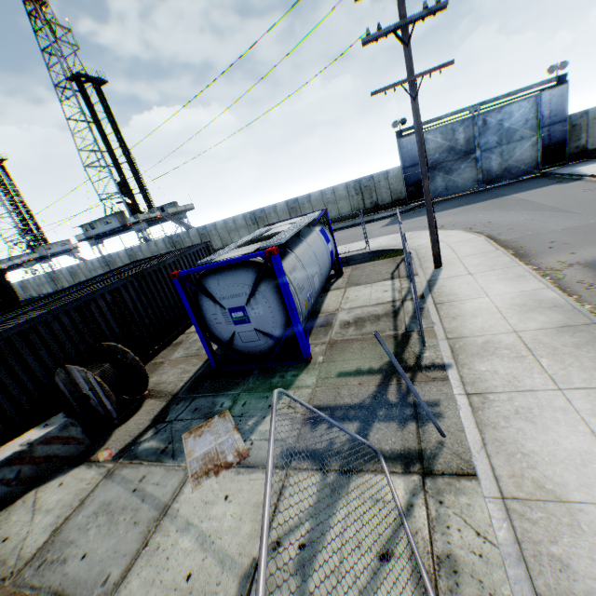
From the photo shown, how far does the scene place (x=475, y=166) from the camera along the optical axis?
2444cm

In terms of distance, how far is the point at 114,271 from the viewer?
15.5m

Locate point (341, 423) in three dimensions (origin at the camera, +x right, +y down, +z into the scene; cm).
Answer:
(79, 228, 541)

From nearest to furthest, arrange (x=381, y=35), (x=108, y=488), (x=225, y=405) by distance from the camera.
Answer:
(x=108, y=488) < (x=225, y=405) < (x=381, y=35)

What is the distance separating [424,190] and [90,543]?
11.8 metres

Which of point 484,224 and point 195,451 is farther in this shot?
point 484,224

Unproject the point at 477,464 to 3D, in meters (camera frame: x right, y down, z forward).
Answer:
(2.43, 2.26, 4.05)

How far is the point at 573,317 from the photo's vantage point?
627cm

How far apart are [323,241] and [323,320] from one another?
338cm

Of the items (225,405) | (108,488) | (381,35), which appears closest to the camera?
(108,488)

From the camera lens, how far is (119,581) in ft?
13.1

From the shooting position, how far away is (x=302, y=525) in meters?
3.97

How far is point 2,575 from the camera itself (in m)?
4.55

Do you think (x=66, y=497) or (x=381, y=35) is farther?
(x=381, y=35)

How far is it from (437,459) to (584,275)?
744 centimetres

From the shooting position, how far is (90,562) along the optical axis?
435cm

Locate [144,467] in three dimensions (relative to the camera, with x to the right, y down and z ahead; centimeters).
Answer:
(-298, 331, 580)

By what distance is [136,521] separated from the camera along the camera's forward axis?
15.6ft

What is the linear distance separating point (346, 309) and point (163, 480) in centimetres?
673

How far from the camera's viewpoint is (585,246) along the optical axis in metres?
9.59

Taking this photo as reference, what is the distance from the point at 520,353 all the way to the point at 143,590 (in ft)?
23.2

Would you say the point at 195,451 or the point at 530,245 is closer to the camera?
the point at 195,451

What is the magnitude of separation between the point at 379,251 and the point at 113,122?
46352 mm
